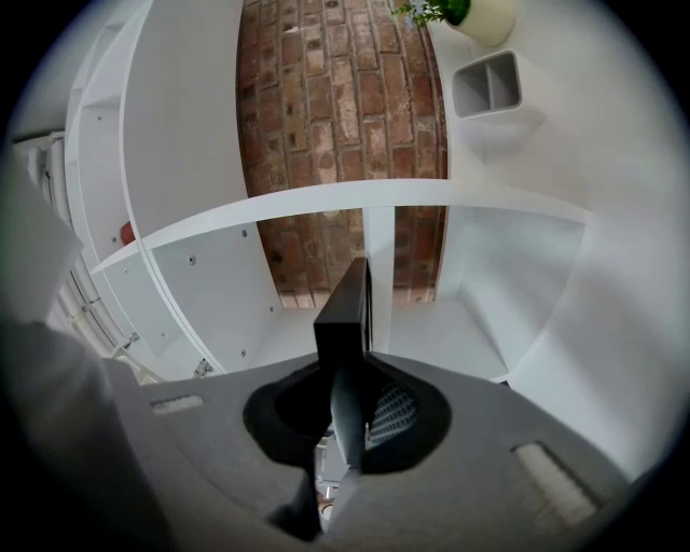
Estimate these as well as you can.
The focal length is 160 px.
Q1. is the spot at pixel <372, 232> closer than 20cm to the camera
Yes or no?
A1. yes

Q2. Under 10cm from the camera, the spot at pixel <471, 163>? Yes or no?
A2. no

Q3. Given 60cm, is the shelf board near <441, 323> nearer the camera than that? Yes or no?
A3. yes

